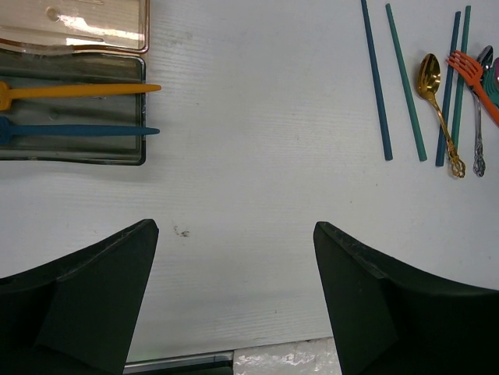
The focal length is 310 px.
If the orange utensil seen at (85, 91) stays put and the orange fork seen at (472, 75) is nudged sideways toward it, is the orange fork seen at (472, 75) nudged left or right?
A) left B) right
A
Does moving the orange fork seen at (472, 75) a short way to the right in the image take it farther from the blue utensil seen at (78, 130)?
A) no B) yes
B
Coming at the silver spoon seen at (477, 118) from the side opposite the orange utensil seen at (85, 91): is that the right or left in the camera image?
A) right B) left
A
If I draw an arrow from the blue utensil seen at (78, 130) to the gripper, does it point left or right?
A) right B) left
A
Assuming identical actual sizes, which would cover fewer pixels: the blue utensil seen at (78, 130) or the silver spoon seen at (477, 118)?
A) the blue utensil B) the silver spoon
B
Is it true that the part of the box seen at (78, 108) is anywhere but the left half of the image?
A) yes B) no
B
